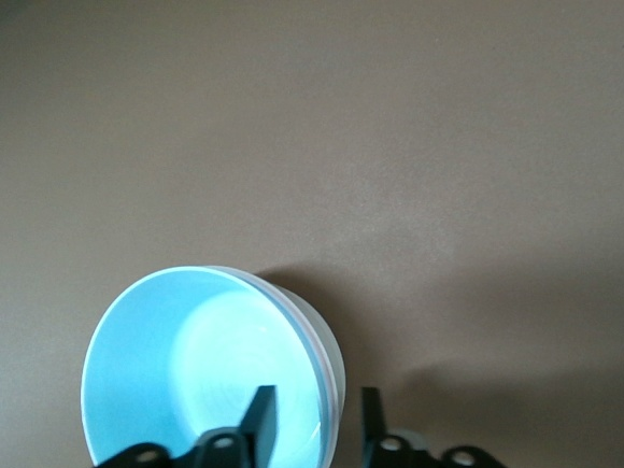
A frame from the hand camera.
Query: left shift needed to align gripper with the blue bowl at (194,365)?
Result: yes
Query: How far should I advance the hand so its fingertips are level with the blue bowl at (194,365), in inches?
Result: 2.5 in
